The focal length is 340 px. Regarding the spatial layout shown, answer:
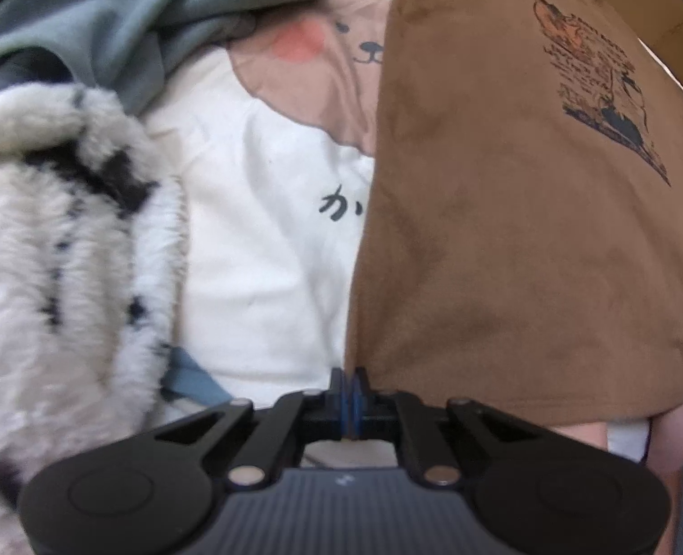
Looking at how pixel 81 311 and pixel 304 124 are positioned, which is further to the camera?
pixel 304 124

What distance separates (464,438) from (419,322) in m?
0.10

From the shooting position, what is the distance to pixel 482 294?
6.93 inches

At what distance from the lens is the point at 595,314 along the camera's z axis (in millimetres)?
186

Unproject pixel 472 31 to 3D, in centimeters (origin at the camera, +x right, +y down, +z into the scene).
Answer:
(10.6, -20.7, 20.6)

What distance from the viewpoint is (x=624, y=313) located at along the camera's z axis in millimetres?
190

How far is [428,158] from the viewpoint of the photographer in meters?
0.19

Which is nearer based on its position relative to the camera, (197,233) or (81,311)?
(81,311)

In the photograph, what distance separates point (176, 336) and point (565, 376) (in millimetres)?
233

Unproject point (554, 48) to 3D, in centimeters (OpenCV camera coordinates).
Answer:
(21.1, -23.6, 22.5)

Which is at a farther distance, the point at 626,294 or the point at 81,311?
the point at 626,294

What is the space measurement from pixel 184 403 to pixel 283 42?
0.732 feet

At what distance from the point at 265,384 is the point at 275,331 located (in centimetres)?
2.6

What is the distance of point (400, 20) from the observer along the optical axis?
19.5cm

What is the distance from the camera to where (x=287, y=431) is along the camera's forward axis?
7.5 centimetres

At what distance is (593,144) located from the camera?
0.21 m

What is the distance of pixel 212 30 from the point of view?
0.15 m

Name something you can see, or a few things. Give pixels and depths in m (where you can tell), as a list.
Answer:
- brown T-shirt [505, 229]: 0.185 m
- grey-green garment [100, 27]
- bear [318, 79]: 0.179 m
